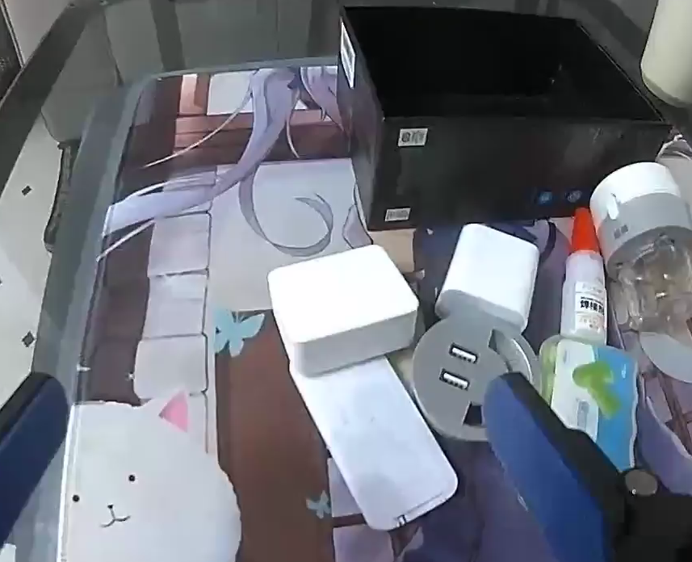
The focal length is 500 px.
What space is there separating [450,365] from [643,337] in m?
0.12

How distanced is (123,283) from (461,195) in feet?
0.58

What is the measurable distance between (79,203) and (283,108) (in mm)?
148

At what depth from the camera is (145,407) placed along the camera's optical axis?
0.20m

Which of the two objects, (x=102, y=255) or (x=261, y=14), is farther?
(x=261, y=14)

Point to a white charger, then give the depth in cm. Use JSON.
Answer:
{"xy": [489, 278], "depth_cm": 21.8}

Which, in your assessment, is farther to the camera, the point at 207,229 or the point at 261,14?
the point at 261,14

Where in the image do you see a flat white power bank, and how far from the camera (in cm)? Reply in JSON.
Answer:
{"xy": [381, 442], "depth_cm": 19.4}

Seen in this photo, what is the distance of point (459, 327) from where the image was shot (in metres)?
0.21

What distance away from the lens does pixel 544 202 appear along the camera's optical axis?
260 mm

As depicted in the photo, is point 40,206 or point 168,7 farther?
point 168,7

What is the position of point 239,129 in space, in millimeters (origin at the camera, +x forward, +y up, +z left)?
(305, 98, 68)

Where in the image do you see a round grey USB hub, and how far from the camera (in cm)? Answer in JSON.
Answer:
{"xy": [469, 369], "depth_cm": 20.2}

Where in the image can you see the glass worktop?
[13,212]

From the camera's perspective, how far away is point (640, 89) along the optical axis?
0.24 m

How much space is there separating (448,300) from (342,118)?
15.5 centimetres

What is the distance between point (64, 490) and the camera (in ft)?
0.57

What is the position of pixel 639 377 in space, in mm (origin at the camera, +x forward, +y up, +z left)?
(222, -53, -153)

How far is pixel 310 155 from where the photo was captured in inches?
11.55

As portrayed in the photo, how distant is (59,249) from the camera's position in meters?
0.24

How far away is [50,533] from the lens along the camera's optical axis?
0.16 meters

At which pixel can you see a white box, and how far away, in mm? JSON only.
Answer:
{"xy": [341, 308], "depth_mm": 200}
